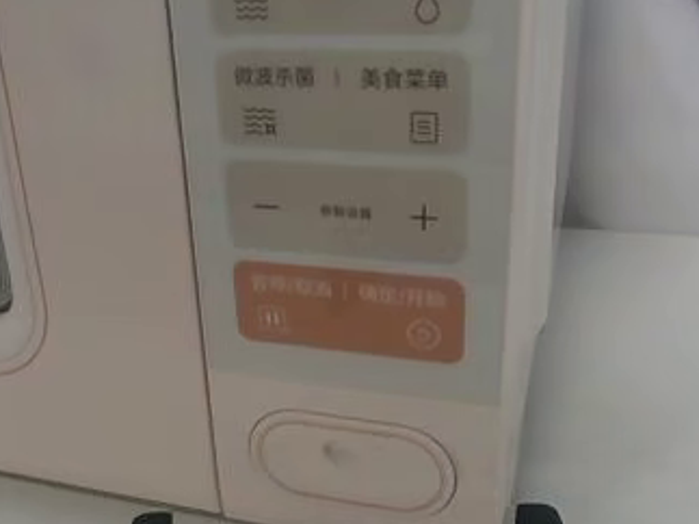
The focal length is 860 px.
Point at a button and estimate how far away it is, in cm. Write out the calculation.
Pixel: (355, 462)
Edge pixels: (252, 446), (455, 478)
Apparent span = √((455 − 252)² + (478 − 446)²) = 206 px
Actual span ≈ 5.6 cm
Depth = focal length × actual span ÷ apparent span = 860 × 5.6 ÷ 206 = 23.4 cm
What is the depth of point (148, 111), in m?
0.20
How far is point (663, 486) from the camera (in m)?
0.27
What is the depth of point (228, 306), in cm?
21.8
